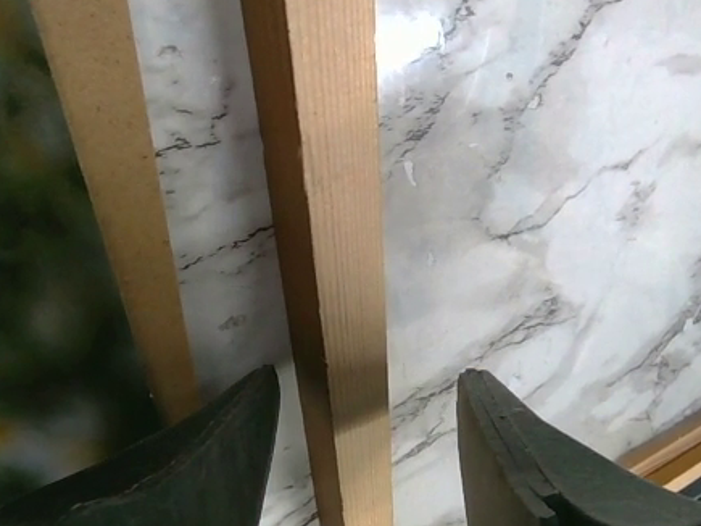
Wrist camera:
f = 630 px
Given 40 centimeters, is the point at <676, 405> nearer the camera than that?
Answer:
yes
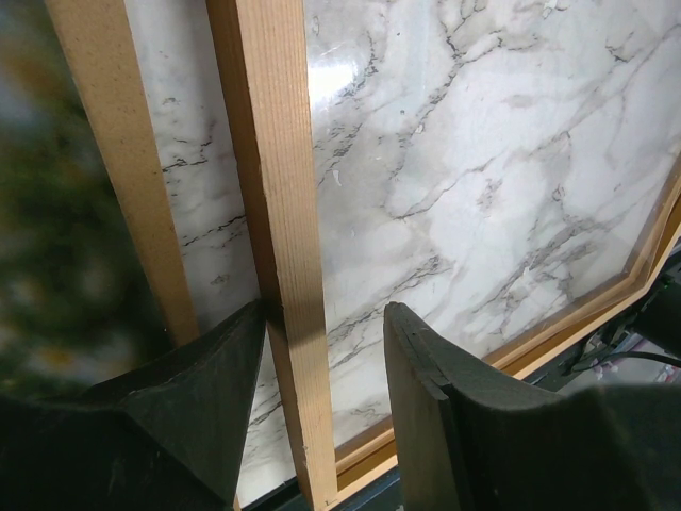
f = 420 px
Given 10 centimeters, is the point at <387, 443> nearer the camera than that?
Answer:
no
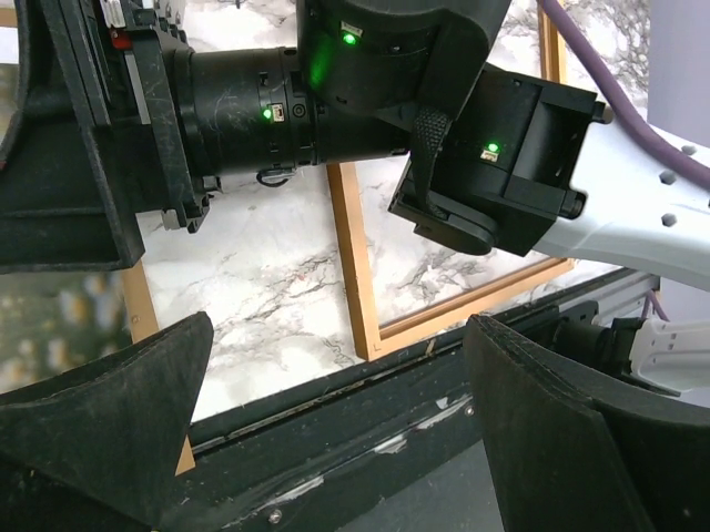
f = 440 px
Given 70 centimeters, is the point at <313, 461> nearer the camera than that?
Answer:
yes
